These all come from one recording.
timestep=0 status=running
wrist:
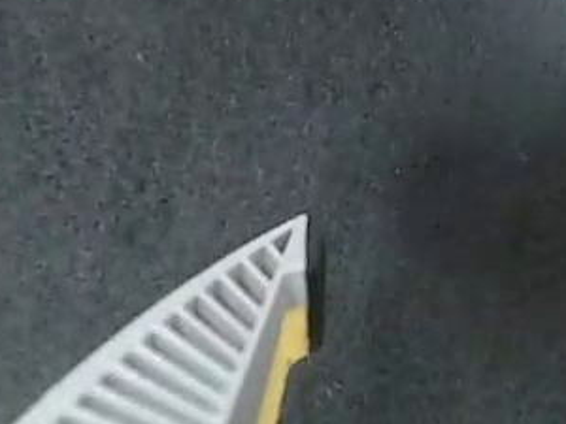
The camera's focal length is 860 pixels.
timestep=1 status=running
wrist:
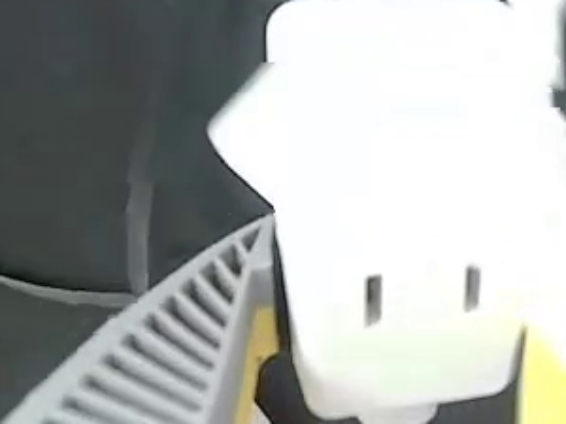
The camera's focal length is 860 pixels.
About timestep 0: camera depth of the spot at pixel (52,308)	6.4 in
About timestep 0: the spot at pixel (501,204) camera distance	5.9 in
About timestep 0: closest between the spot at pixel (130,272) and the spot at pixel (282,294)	The spot at pixel (282,294)
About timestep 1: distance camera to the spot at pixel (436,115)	4.1 in
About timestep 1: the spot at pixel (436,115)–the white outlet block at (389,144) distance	0.3 in
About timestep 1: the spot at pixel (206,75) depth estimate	8.8 in
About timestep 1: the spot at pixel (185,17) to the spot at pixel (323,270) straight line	5.2 in
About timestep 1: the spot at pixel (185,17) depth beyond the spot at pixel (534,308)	4.5 in
